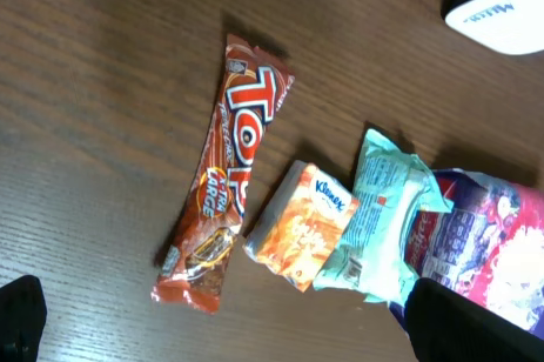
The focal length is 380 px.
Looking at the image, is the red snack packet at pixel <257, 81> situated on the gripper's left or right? Right
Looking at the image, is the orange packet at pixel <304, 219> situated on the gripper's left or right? Right
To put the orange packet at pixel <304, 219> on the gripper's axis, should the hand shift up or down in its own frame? Down
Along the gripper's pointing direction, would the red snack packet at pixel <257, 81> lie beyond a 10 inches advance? Nope
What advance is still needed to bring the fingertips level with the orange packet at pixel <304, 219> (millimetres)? 134 millimetres
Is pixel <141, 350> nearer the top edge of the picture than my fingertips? Nope
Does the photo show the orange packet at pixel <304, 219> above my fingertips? Yep
